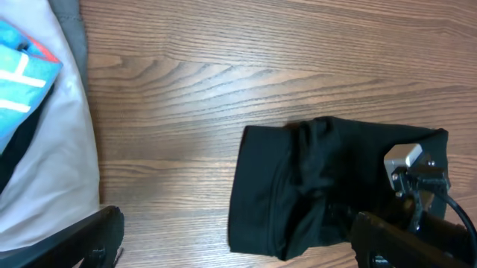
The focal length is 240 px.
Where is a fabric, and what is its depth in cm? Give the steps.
Position in the image: (310, 172)
Opposite edges: (332, 243), (346, 119)
Span in pixels = sqrt((346 - 332)^2 + (243 - 119)^2) = 125 px
Real span ≈ 18.3 cm
Distance = focal length * real span / span in pixels = 240 * 18.3 / 125 = 35.1 cm
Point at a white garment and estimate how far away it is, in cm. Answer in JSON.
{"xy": [48, 196], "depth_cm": 22.5}
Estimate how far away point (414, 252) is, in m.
0.06
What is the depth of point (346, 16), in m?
0.34
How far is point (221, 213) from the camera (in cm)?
33.4
